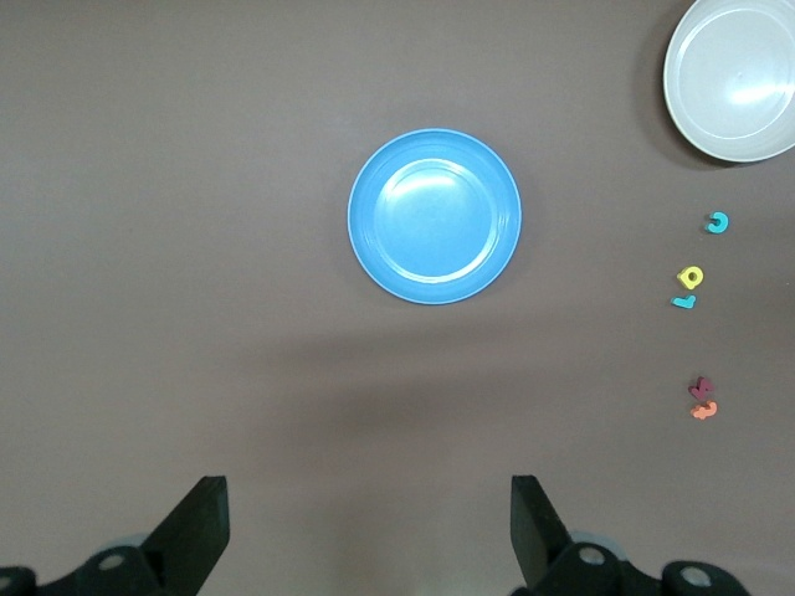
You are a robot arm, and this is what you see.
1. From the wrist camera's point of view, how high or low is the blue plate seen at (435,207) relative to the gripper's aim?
up by 138 mm
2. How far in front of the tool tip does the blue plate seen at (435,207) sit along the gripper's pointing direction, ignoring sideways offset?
413 mm
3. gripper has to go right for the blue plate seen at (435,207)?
yes
